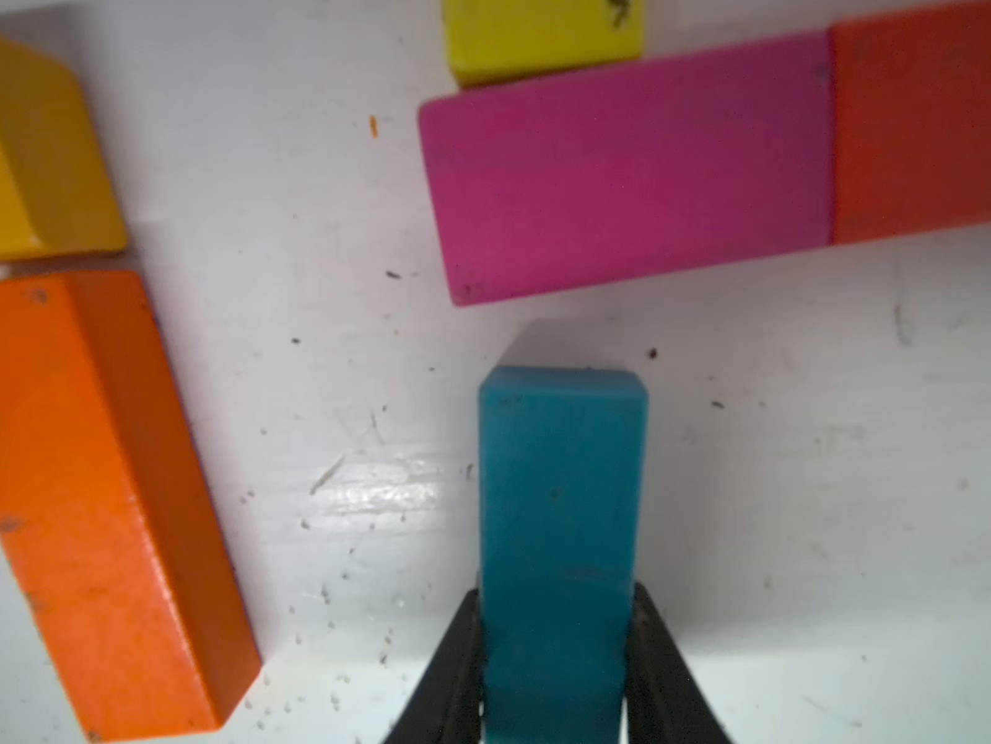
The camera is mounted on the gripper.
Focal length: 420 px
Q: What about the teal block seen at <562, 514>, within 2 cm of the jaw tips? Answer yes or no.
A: no
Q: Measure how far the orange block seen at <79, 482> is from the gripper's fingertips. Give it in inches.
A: 3.6
